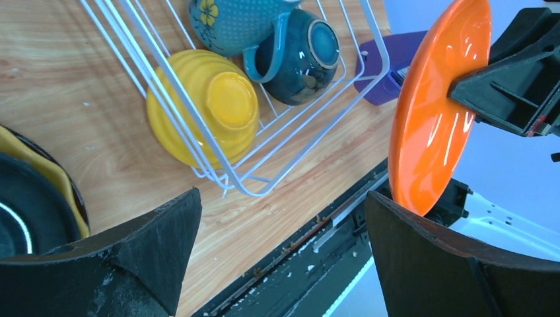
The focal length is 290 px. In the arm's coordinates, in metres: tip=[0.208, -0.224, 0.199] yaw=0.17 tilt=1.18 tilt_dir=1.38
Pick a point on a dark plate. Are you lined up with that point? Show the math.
Dark plate: pixel (37, 221)
Spot straight below the gripper: (159, 197)
Gap right in the picture ≈ -0.095 m
Gap up in the picture ≈ -0.019 m
Picture right, in the arm's axes = (cos(yaw), sin(yaw)) = (cos(0.17), sin(0.17)) = (0.986, 0.169)
Picture up, in the arm's axes = (-sin(yaw), cos(yaw)) = (-0.169, 0.986)
Move = gap right × picture right + gap up × picture up = -0.095 × (0.986, 0.169) + (-0.019) × (-0.169, 0.986) = (-0.090, -0.035) m
Goal = tip + move = (0.208, -0.224) + (-0.090, -0.035) = (0.118, -0.259) m
Length of the move = √((-0.090)² + (-0.035)²) = 0.097 m
Lined up (within 0.02 m)? 0.097 ≥ 0.02, so no
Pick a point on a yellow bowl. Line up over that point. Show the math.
Yellow bowl: pixel (216, 84)
Spot straight below the gripper: (159, 197)
Gap right in the picture ≈ 0.017 m
Gap up in the picture ≈ 0.103 m
Picture right, in the arm's axes = (cos(yaw), sin(yaw)) = (cos(0.17), sin(0.17)) = (0.986, 0.169)
Picture up, in the arm's axes = (-sin(yaw), cos(yaw)) = (-0.169, 0.986)
Move = gap right × picture right + gap up × picture up = 0.017 × (0.986, 0.169) + 0.103 × (-0.169, 0.986) = (-0.001, 0.104) m
Goal = tip + move = (0.208, -0.224) + (-0.001, 0.104) = (0.207, -0.120) m
Length of the move = √((-0.001)² + 0.104²) = 0.104 m
Lined up already (within 0.02 m)? 0.104 ≥ 0.02, so no
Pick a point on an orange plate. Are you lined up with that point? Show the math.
Orange plate: pixel (432, 125)
Spot straight below the gripper: (159, 197)
Gap right in the picture ≈ 0.120 m
Gap up in the picture ≈ 0.055 m
Picture right, in the arm's axes = (cos(yaw), sin(yaw)) = (cos(0.17), sin(0.17)) = (0.986, 0.169)
Picture up, in the arm's axes = (-sin(yaw), cos(yaw)) = (-0.169, 0.986)
Move = gap right × picture right + gap up × picture up = 0.120 × (0.986, 0.169) + 0.055 × (-0.169, 0.986) = (0.109, 0.075) m
Goal = tip + move = (0.208, -0.224) + (0.109, 0.075) = (0.317, -0.149) m
Length of the move = √(0.109² + 0.075²) = 0.132 m
Lined up (within 0.02 m)? 0.132 ≥ 0.02, so no
